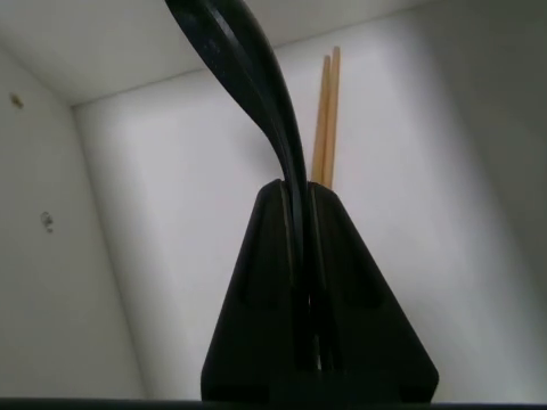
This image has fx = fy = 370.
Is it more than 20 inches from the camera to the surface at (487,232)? nope
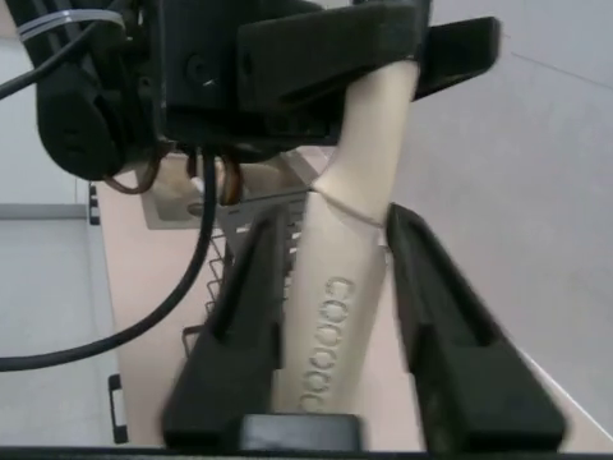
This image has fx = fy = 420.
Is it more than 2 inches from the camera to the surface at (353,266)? yep
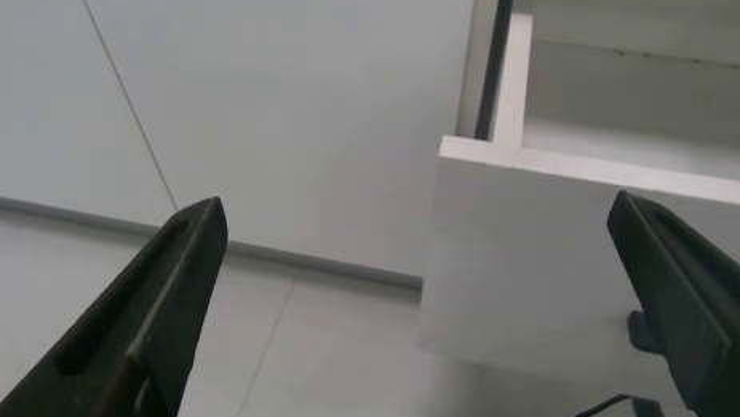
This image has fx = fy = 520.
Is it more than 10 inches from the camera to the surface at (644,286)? nope
